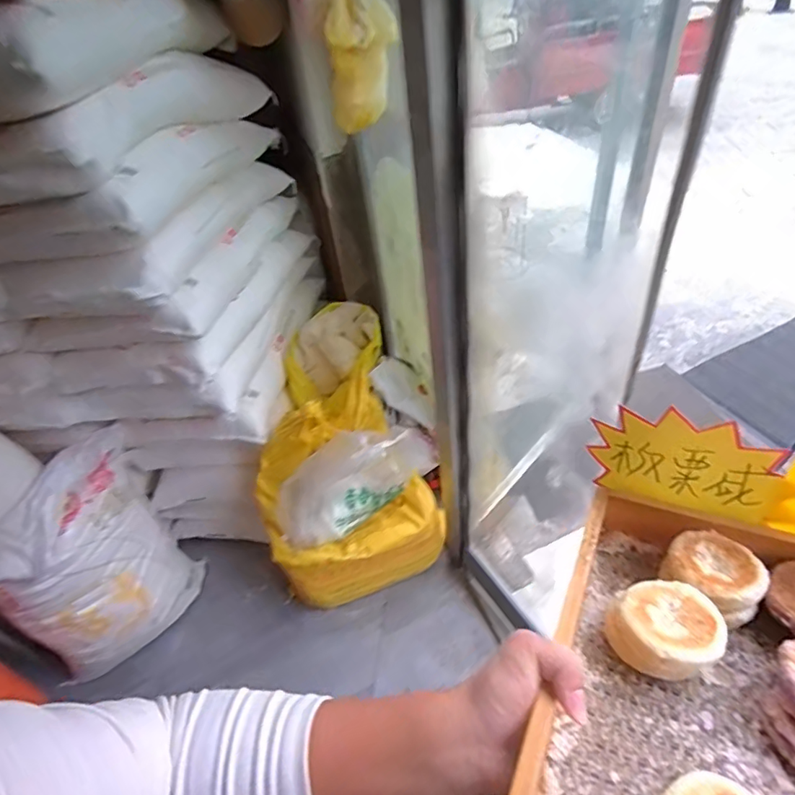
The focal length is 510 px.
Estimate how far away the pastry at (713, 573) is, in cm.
36.1
